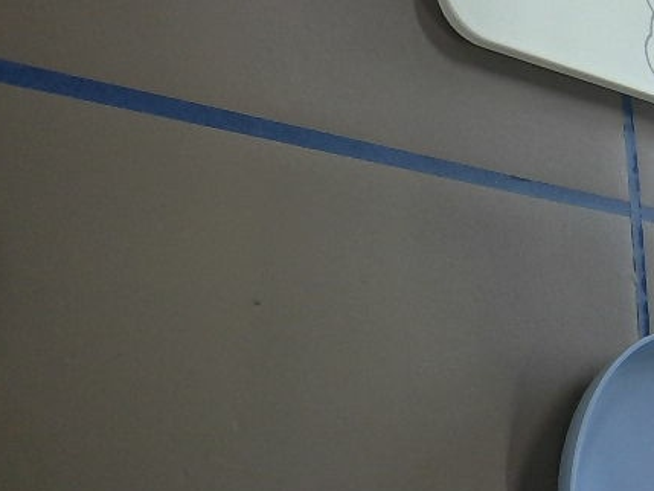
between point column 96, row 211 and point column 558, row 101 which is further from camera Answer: That's point column 558, row 101.
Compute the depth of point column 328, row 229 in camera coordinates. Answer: Around 13 in.
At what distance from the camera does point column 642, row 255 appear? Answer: The camera is 17 in from point column 642, row 255.
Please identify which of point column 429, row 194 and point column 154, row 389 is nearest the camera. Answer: The nearer one is point column 154, row 389.
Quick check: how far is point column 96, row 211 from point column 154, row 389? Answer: That's roughly 3 in.
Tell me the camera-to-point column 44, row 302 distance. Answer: Depth: 11 in.
